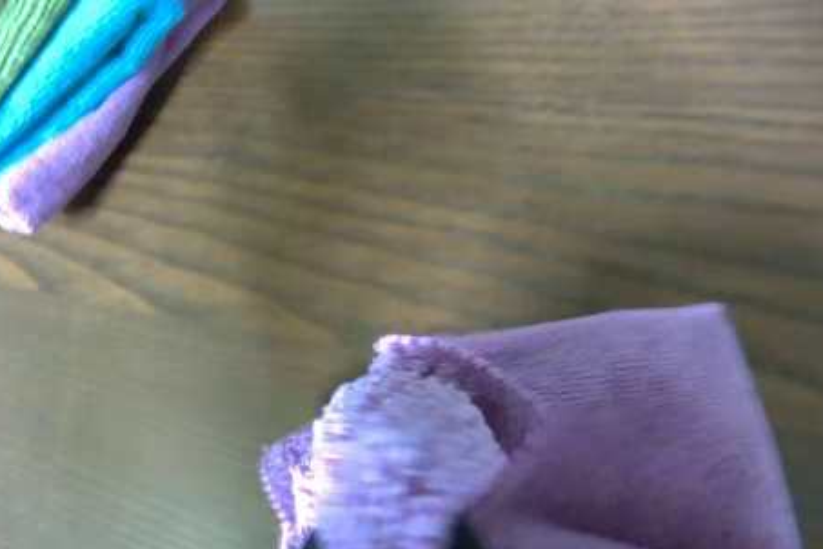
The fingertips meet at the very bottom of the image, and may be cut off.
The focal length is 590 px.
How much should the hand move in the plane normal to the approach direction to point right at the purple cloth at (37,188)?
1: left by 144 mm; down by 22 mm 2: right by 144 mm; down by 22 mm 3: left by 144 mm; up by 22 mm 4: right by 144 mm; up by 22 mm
3
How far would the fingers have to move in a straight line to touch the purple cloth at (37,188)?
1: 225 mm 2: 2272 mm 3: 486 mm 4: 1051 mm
1
